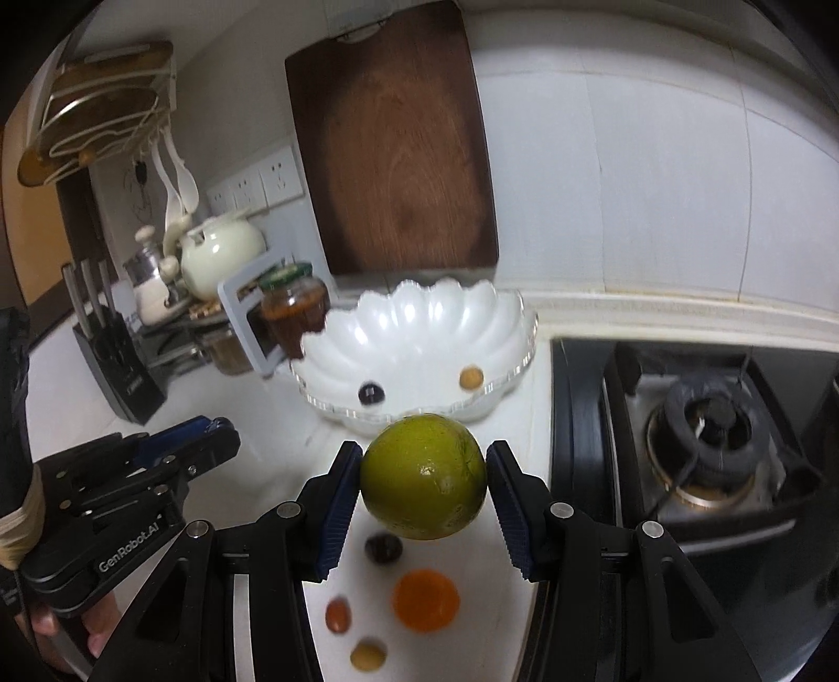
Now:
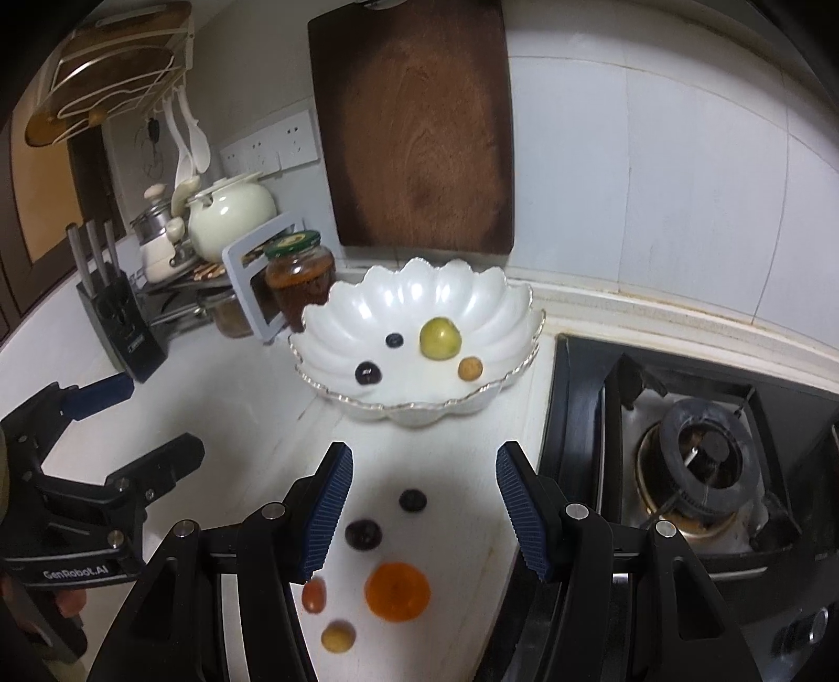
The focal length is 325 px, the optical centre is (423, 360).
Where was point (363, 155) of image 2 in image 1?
[347, 185]
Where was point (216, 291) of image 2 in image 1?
[212, 329]
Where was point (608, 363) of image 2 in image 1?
[604, 355]
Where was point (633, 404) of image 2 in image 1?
[634, 389]
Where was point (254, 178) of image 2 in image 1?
[242, 215]
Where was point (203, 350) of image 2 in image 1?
[202, 389]
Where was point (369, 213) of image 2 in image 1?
[357, 241]
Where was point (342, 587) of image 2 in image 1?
[367, 604]
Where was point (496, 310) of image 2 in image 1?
[490, 321]
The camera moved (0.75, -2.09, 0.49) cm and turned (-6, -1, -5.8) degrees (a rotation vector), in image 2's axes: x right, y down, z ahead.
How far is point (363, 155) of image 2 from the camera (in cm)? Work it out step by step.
Same point in image 1: (347, 185)
Lens distortion: too large to triangulate
Depth by eye ≈ 36.9 cm
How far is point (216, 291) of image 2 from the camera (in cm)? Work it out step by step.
Same point in image 1: (212, 329)
Lens distortion: too large to triangulate
Depth by eye ≈ 42.7 cm
